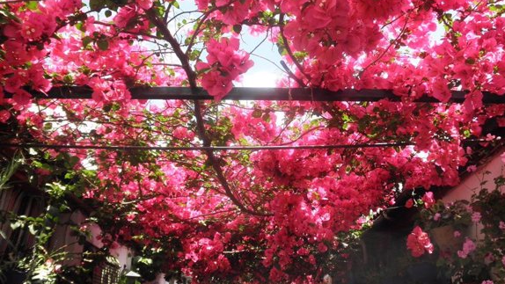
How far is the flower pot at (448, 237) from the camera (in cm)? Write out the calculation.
Edges: (431, 239), (463, 239)
Real size ≈ 26.1 cm
Size in pixels = 463 − 431 = 32 px
Focal length ≈ 440 px
Depth = focal length × real size ÷ size in pixels = 440 × 26.1 ÷ 32 = 358.9 cm
